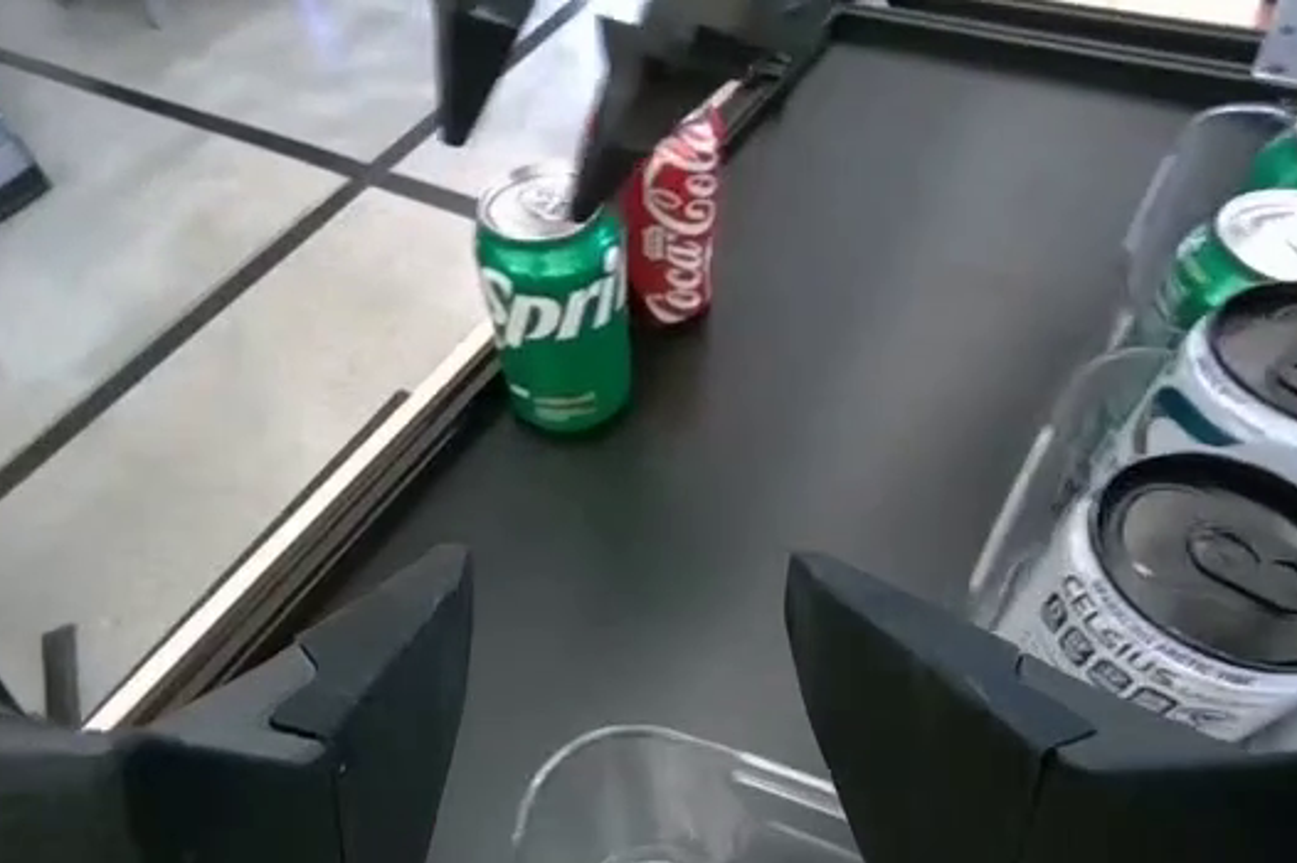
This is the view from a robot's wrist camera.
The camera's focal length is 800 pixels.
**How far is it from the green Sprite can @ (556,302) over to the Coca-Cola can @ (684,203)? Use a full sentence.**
A string stretched from the green Sprite can @ (556,302) to the Coca-Cola can @ (684,203) would measure 101 millimeters.

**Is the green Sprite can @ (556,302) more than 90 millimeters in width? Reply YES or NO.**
NO

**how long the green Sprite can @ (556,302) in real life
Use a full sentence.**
Measured end to end, the green Sprite can @ (556,302) is approximately 135 millimeters.

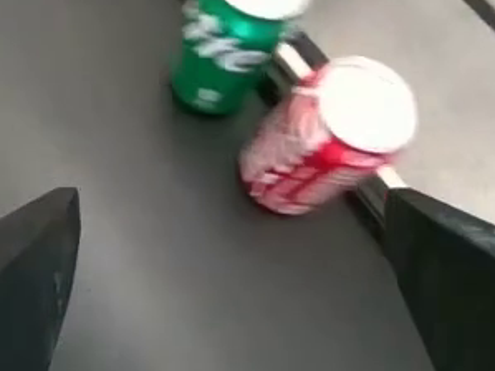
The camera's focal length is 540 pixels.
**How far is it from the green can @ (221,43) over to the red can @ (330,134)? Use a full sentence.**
A string stretched from the green can @ (221,43) to the red can @ (330,134) would measure 82 millimeters.

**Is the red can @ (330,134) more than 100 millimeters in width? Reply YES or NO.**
NO

